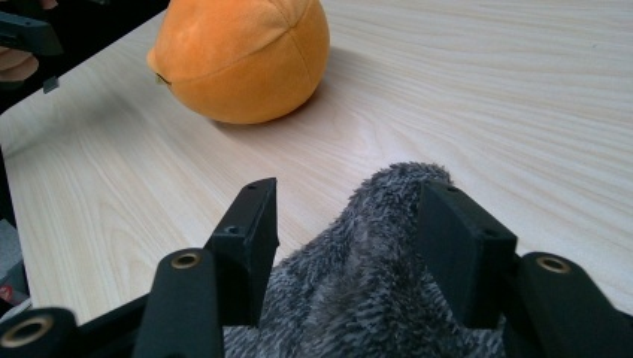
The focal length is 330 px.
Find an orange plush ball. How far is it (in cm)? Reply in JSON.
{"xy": [238, 54], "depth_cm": 20.4}
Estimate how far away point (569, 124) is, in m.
0.189
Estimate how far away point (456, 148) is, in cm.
20.2
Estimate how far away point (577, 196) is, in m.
0.163
